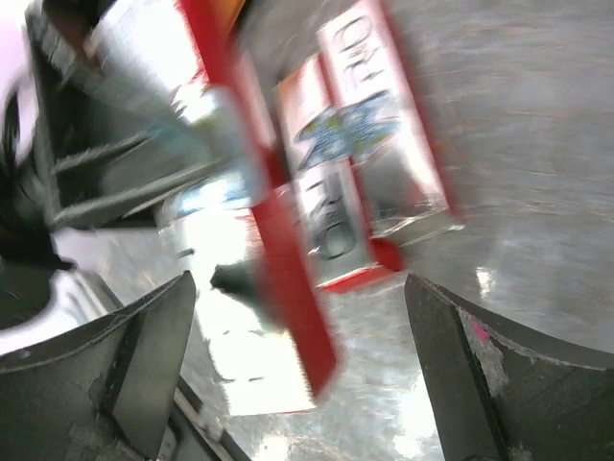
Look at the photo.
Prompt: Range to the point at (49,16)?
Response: roughly 167 mm

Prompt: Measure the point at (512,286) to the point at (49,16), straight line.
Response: roughly 272 mm

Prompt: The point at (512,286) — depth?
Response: roughly 215 mm

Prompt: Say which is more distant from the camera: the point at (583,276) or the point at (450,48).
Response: the point at (450,48)

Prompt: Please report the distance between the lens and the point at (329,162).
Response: roughly 274 mm

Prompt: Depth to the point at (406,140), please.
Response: roughly 233 mm

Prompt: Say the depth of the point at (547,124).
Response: roughly 218 mm

